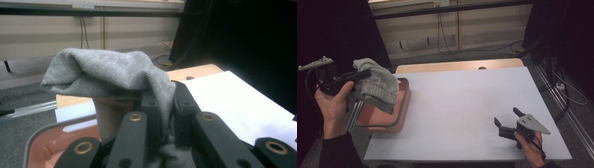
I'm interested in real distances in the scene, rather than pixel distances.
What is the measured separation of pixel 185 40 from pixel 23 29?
1.473 meters

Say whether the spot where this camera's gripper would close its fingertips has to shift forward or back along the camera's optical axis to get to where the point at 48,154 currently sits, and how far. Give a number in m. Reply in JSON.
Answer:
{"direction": "forward", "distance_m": 0.213}

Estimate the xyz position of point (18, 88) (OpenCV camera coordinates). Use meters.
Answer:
(-1.114, 0.039, 1.290)

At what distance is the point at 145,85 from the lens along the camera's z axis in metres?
0.096

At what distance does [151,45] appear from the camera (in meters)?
2.324

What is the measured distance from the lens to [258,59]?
124.4cm

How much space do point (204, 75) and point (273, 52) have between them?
79.5 cm

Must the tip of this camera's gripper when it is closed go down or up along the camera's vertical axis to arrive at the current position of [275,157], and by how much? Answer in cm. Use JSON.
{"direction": "down", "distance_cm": 1.8}

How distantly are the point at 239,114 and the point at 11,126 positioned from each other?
137.1 centimetres

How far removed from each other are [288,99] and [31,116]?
191.1cm

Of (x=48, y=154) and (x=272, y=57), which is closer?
(x=48, y=154)

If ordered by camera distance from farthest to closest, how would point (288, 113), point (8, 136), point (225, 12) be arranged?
point (225, 12) > point (8, 136) > point (288, 113)

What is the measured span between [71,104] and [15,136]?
852 millimetres

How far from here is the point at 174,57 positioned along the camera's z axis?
1880 mm

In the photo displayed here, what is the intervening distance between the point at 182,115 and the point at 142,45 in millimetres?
1836

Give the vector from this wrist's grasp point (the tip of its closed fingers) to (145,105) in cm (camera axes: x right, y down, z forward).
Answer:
(-1.1, 0.4, -3.4)

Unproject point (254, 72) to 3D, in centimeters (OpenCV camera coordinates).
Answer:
(90.5, -9.9, 128.9)

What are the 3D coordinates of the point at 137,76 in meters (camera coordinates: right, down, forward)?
(-0.007, -0.005, 0.093)

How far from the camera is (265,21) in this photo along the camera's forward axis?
115.1 cm

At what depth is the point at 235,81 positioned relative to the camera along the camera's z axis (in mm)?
729

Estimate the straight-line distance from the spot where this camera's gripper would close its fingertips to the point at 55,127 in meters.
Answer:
0.290

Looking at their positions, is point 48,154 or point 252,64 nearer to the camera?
point 48,154

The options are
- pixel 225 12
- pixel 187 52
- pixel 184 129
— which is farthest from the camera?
pixel 187 52

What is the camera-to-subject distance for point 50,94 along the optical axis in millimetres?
1300

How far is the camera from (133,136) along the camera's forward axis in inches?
2.31

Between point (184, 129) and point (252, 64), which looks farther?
point (252, 64)

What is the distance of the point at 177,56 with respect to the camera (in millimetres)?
1862
